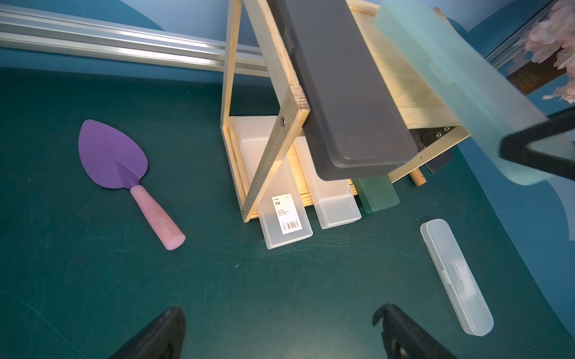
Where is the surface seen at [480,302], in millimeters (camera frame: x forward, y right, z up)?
(401, 393, -211)

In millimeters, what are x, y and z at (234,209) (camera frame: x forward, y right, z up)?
(319, -80, -31)

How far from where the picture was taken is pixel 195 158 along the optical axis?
0.33 metres

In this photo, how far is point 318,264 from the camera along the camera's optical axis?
1.090 ft

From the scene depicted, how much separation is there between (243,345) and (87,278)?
202 millimetres

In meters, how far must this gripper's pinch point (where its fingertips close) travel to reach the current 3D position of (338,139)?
0.09

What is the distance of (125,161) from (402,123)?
0.34m

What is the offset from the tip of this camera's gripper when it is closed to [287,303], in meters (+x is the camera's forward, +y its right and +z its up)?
(0.201, 0.004, -0.107)

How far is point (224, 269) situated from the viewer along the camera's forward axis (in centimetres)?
28.5

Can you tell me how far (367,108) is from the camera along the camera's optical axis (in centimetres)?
13.1

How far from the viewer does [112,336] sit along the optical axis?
0.738 feet

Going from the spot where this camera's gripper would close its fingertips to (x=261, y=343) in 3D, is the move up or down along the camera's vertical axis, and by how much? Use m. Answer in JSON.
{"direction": "down", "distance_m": 0.143}

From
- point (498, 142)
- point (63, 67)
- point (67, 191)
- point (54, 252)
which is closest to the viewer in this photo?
point (498, 142)

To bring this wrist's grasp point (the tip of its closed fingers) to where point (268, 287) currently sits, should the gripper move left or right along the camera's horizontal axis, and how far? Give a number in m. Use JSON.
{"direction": "left", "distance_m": 0.024}

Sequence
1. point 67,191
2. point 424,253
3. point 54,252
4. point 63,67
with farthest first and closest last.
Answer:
point 424,253 → point 63,67 → point 67,191 → point 54,252

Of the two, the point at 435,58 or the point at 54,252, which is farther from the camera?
the point at 54,252

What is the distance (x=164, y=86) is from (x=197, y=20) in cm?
11.6

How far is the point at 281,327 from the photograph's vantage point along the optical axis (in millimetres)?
283

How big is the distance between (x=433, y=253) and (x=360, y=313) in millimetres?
217

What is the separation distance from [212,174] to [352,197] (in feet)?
0.78

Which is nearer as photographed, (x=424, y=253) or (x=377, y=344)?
(x=377, y=344)

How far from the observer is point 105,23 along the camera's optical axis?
0.27 m

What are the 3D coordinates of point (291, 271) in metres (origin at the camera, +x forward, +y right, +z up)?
(0.314, 0.011, -0.121)

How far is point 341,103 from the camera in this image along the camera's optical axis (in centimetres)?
12.5

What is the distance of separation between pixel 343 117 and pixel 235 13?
17.7 cm

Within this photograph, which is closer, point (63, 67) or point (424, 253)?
point (63, 67)

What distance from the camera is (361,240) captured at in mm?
374
